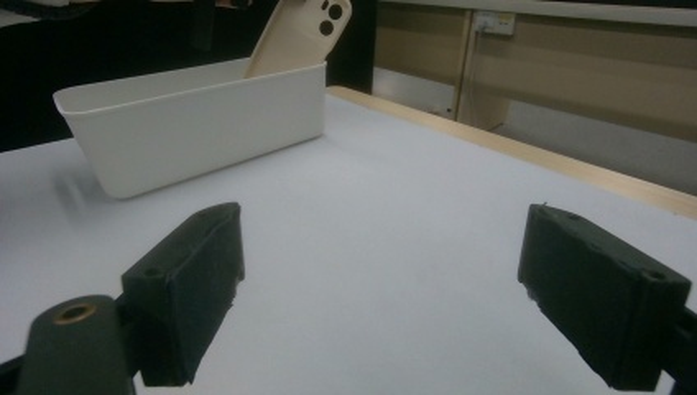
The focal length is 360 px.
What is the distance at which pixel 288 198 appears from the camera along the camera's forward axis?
35.7cm

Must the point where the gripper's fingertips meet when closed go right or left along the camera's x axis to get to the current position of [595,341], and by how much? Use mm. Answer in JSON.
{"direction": "right", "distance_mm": 44}

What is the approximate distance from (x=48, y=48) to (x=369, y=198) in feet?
2.10

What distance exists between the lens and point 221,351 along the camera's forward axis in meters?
0.22

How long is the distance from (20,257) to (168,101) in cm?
17.5

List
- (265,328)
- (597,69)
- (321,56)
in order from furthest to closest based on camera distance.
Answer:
(597,69)
(321,56)
(265,328)

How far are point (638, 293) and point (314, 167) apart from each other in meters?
0.36

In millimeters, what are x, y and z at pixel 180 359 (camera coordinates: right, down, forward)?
(-32, 31, 67)

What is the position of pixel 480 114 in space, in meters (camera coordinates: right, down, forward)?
(0.757, -0.472, 2.034)

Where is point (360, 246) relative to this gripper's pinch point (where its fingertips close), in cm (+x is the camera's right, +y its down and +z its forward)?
(0.2, 3.4, 18.5)

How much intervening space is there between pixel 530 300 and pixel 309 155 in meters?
0.28

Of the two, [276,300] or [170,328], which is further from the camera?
[276,300]

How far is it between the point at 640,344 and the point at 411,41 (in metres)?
2.05

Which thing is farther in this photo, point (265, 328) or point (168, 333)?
point (265, 328)

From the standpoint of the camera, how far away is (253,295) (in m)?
0.25

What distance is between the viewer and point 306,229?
1.036 feet

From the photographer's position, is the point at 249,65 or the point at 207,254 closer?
the point at 207,254

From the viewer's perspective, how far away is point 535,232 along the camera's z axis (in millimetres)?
93

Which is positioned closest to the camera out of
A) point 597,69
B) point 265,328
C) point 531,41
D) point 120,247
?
point 265,328

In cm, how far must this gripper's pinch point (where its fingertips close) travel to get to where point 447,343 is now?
14.6

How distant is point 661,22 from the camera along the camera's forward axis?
3.941 feet

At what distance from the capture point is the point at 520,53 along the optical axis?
155.7cm

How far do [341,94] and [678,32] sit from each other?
4.129ft

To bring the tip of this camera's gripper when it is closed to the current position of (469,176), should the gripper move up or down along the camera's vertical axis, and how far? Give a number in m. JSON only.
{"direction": "up", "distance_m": 0.028}

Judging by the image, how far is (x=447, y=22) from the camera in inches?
67.40

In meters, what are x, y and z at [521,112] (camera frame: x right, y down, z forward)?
(1.170, -0.568, 2.395)

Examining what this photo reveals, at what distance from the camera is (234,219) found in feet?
0.30
